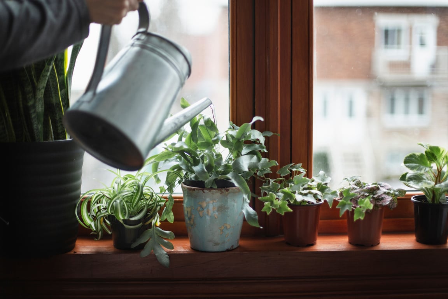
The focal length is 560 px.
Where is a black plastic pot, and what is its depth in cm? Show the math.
Pixel: (126, 233)
Edge pixels: (111, 231), (140, 234)
Size in pixels = √((140 - 111)² + (234 - 231)²) = 29 px
True size ≈ 6.3 cm
Depth = focal length × true size / size in pixels = 560 × 6.3 / 29 = 121.7 cm
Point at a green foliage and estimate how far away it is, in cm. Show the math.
Pixel: (217, 156)
Edge pixels: (149, 157), (276, 164)
Size in pixels = √((276 - 149)² + (164 - 157)²) = 127 px
True size ≈ 27.6 cm
Depth = focal length × true size / size in pixels = 560 × 27.6 / 127 = 121.7 cm
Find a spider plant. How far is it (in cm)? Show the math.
Pixel: (129, 207)
Edge pixels: (87, 191), (174, 234)
Size in pixels = √((174 - 87)² + (234 - 191)²) = 97 px
True size ≈ 21.5 cm
Depth = focal length × true size / size in pixels = 560 × 21.5 / 97 = 124.1 cm
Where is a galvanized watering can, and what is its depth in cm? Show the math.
Pixel: (132, 98)
Edge pixels: (98, 159), (164, 38)
Size in pixels = √((164 - 98)² + (159 - 38)²) = 138 px
True size ≈ 20.6 cm
Depth = focal length × true size / size in pixels = 560 × 20.6 / 138 = 83.6 cm
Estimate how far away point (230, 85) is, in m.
1.337
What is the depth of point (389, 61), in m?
1.386
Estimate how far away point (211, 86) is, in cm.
135.8
